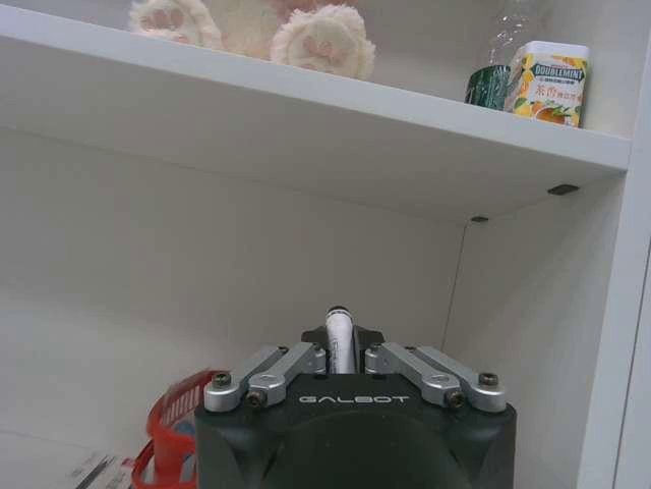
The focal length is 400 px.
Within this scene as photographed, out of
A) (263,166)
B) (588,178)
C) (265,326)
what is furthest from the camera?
(265,326)

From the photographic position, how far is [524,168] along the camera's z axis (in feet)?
0.809

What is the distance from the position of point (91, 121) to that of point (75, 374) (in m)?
0.275

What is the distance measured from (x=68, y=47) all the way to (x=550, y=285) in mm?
327

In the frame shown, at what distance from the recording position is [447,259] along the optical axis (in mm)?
451

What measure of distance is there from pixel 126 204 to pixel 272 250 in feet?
0.571

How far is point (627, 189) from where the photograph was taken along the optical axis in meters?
0.216

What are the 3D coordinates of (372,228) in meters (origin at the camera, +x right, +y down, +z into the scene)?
(0.060, -0.022, 0.452)

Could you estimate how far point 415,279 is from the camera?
45.0 centimetres

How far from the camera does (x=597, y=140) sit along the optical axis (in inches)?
8.54

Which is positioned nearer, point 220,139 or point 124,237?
point 220,139

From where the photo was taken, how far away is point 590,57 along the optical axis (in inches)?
10.76

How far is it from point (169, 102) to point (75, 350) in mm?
324

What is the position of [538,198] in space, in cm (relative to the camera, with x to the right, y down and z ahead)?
(16.4, -3.7, 29.6)

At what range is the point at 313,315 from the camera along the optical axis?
446 mm

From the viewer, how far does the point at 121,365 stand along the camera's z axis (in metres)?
0.439

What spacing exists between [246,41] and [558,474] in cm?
37.3

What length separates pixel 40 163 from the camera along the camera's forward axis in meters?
0.455

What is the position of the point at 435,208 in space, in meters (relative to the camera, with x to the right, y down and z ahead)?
(0.116, -0.039, 0.395)

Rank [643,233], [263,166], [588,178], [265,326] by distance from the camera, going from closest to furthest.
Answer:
1. [643,233]
2. [588,178]
3. [263,166]
4. [265,326]

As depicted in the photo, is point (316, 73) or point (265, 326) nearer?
point (316, 73)

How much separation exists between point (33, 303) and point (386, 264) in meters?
0.399

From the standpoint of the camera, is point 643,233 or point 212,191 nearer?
point 643,233
